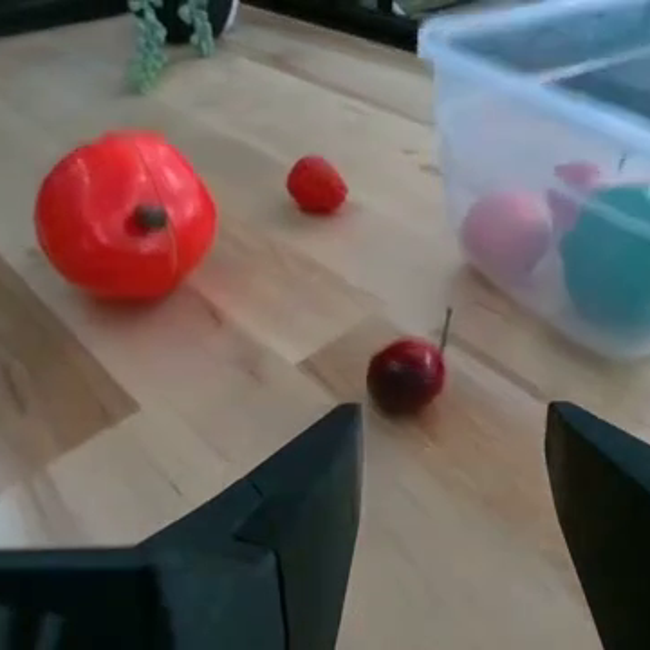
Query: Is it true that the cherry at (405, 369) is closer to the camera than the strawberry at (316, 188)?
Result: yes
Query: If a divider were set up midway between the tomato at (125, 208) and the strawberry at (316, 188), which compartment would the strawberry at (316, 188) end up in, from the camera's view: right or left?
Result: right
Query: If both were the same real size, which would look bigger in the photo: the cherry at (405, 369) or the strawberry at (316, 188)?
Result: the cherry
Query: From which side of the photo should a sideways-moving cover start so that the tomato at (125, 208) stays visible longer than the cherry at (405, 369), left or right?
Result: right
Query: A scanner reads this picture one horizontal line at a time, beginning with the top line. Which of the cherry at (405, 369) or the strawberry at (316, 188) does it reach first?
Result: the strawberry
